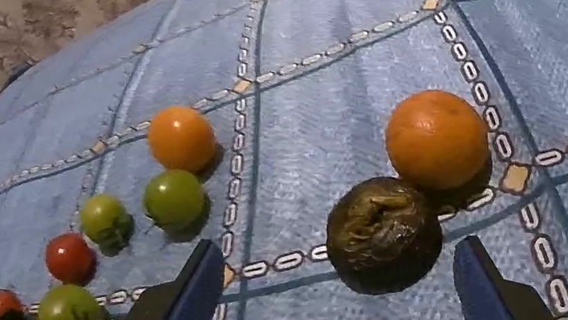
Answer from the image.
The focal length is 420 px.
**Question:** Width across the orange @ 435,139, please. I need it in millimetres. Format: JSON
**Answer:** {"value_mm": 37}

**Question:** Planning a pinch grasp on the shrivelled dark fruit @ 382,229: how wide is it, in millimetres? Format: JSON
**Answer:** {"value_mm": 40}

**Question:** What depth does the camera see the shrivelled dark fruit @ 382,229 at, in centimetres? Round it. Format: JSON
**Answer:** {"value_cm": 14}

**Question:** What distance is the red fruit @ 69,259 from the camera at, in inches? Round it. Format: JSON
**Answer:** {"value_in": 7}

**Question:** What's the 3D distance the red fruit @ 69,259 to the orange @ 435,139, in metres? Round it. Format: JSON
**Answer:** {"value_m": 0.19}

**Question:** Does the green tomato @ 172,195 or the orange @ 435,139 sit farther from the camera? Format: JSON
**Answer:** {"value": "green tomato"}

